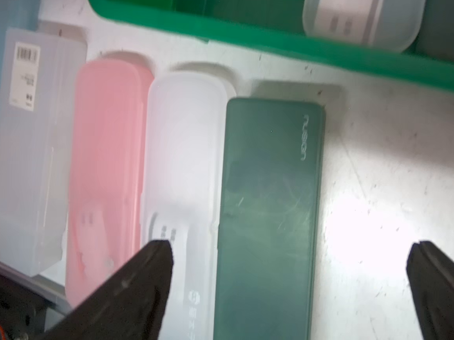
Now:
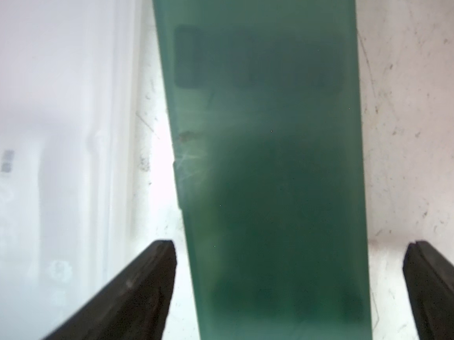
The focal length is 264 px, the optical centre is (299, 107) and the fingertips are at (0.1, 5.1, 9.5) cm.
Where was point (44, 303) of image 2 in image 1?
[185, 315]
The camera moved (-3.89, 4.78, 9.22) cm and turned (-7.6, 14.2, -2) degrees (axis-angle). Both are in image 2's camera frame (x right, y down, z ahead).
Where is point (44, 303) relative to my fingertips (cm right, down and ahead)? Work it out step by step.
Match in image 1: (185, 315)
Lens distortion: small
With the camera's turn undone = (185, 315) rotated by (7.6, -14.2, 2) degrees = (105, 283)
Shift in x = 105 - 44 = 61 px
Pixels from centre = 105 - 299 = -194 px
Depth = (focal length × move right - pixels from centre × move ahead) / shift = (264 × (-3.89) - (-194) × 9.22) / 61 = (-1026.96 - (-1788.68)) / 61 = 761.72 / 61 = 12.5 cm
Right of the camera ≈ -12.1 cm
Down from the camera ≈ 8.7 cm
From the fingertips = (right, down, depth) - fingertips = (-12.1, 8.7, 12.5) - (0.1, 5.1, 9.5) = (-12.2, 3.6, 3.0) cm
Between the fingers? no
